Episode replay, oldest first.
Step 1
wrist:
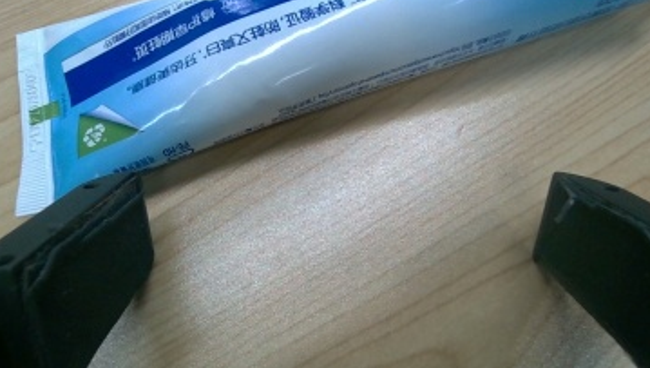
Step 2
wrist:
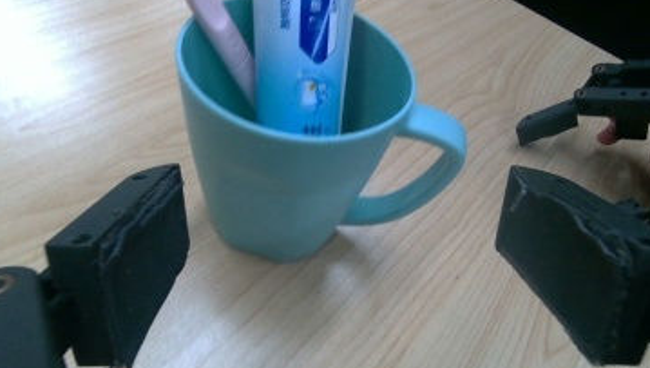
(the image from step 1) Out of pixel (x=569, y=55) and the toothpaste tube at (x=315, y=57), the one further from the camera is pixel (x=569, y=55).
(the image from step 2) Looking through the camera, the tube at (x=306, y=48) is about 14.0 centimetres away.
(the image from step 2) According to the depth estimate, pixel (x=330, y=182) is 14.3 centimetres from the camera.
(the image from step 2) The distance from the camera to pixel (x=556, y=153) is 30.4 centimetres.
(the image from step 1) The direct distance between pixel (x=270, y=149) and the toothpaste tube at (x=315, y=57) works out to 2.8 centimetres.
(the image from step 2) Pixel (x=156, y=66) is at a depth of 27.4 centimetres.
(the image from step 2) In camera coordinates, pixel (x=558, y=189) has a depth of 8.7 centimetres.
